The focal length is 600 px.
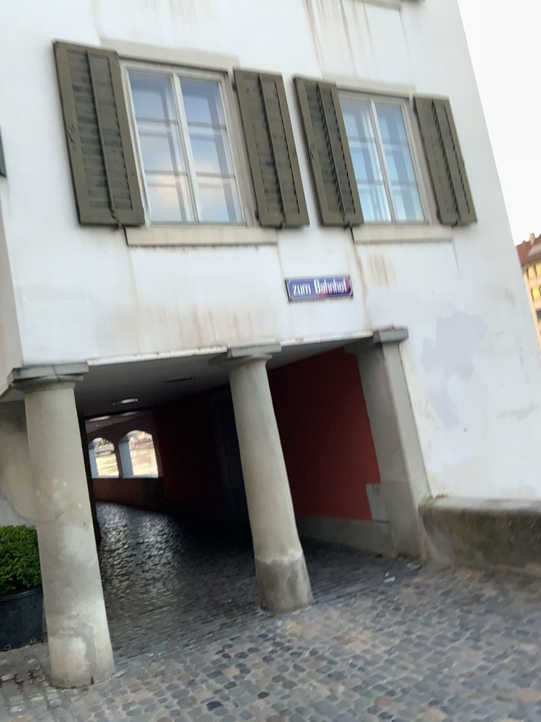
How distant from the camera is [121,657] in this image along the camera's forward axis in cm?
433

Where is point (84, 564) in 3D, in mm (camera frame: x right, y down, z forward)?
(-1310, 1495, 4273)

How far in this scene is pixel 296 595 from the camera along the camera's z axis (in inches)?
187

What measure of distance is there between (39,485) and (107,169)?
246cm

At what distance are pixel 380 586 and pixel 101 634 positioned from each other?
2.21 metres

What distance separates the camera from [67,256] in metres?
4.60

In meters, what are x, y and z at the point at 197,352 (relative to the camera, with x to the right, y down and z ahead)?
(-0.59, -0.01, 4.93)

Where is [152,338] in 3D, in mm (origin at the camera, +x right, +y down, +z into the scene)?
(-930, -117, 4789)

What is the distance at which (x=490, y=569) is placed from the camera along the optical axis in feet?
16.3

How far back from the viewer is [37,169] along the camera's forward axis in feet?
14.9

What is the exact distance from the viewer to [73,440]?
436cm

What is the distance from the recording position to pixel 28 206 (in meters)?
4.49

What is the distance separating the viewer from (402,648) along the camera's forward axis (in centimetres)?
377

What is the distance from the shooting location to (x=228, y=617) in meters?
4.80

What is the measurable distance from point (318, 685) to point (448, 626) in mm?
1040
